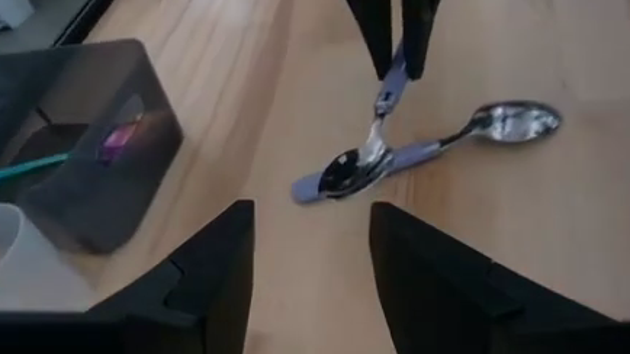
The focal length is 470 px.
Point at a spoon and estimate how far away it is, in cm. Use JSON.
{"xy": [514, 121], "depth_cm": 28.0}
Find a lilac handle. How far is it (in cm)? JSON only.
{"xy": [421, 151], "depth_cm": 28.6}
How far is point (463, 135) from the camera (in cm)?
28.3
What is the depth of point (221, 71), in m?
0.42
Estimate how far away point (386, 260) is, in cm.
9.4
